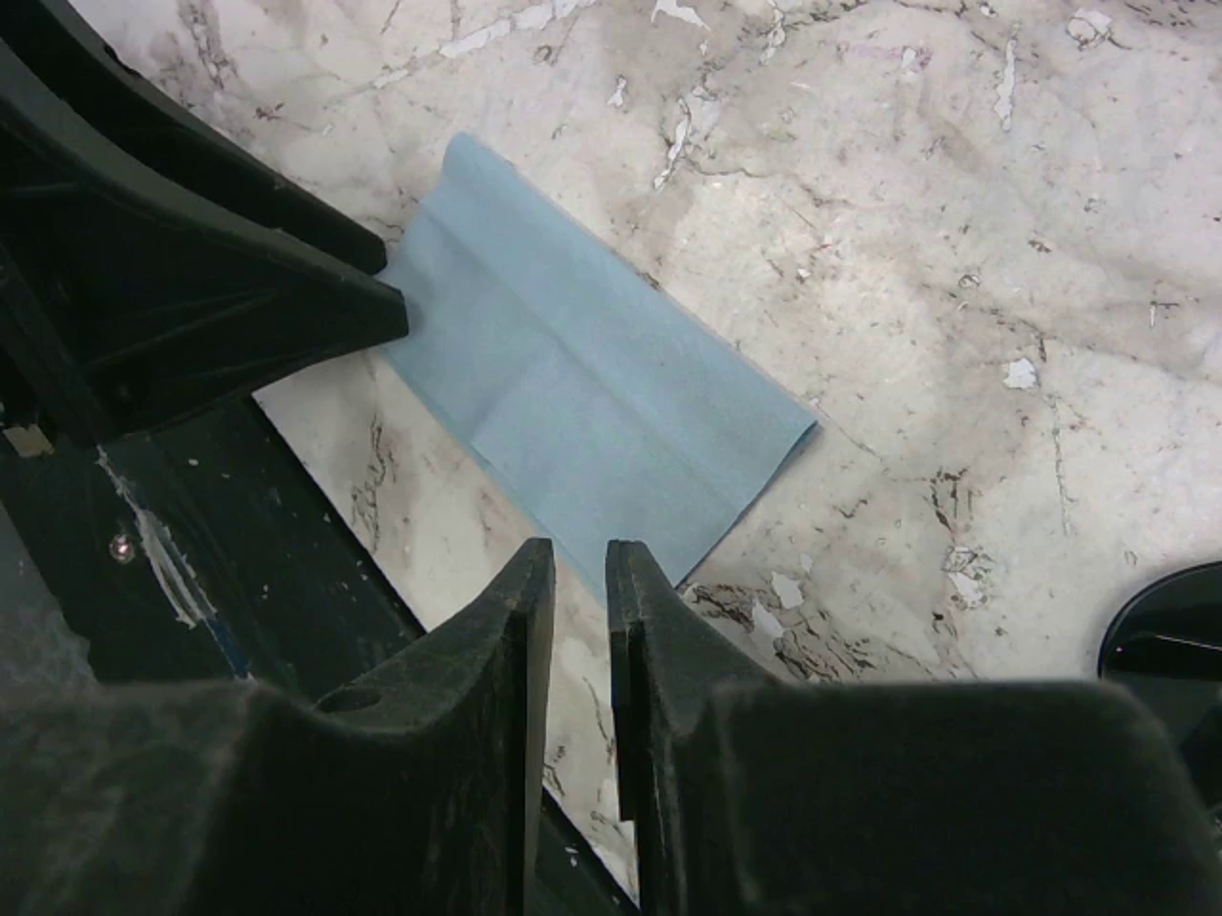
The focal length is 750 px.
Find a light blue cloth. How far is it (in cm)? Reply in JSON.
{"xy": [617, 420], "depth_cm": 19.5}
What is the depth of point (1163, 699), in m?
0.134
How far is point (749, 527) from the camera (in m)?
0.178
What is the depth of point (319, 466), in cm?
24.2
